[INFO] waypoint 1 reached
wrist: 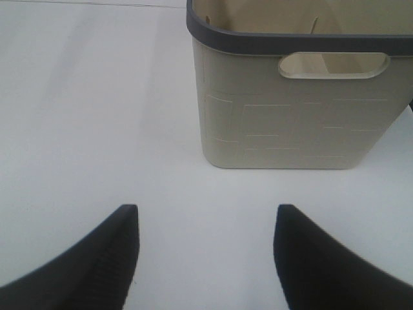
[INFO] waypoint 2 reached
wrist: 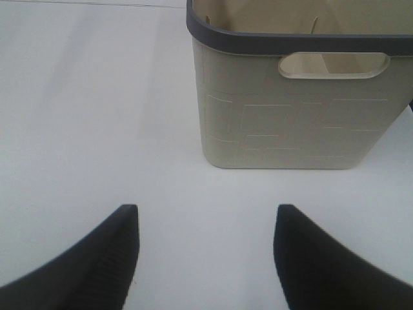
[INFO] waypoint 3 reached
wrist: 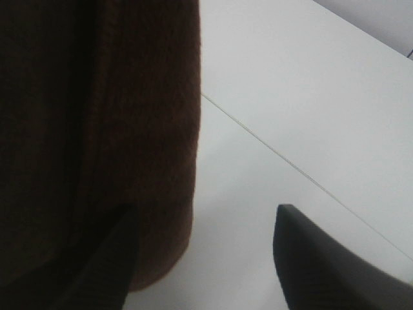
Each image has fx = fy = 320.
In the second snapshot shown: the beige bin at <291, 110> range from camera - 28.2 cm
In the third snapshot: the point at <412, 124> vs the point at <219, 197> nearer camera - The point at <219, 197>
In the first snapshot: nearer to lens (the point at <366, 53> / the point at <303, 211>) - The point at <366, 53>
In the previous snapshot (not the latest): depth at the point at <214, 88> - 26.7 cm
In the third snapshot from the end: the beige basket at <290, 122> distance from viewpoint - 29.7 cm
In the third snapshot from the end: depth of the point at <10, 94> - 44.1 cm
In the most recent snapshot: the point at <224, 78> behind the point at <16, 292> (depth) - 37.5 cm
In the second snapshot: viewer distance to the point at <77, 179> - 35.8 cm
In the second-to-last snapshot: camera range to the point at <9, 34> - 52.8 cm
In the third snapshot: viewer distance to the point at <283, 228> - 10.9 cm
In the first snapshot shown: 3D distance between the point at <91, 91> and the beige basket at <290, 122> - 28.5 cm
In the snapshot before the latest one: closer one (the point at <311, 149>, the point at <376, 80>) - The point at <376, 80>
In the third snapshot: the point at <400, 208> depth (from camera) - 38.7 cm
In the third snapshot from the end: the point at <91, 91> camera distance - 44.8 cm
